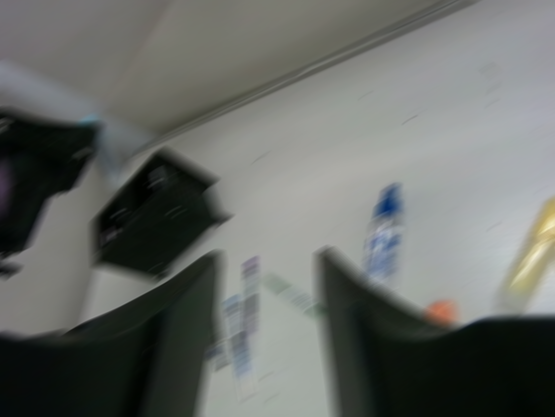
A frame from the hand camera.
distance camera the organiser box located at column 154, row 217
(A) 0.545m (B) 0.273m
A
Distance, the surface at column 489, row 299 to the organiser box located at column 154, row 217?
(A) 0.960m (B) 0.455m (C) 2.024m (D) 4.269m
B
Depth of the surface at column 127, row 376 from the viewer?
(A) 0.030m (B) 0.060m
B
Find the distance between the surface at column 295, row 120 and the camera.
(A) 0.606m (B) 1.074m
A
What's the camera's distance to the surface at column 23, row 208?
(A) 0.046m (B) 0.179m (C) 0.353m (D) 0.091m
C
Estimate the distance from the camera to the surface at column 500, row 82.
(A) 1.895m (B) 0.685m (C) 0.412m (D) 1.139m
C
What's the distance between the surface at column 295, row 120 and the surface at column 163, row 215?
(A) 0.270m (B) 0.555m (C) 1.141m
A
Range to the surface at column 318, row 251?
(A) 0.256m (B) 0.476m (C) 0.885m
B
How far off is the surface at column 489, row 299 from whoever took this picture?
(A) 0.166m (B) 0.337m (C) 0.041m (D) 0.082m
B
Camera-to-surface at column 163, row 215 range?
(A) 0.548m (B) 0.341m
A
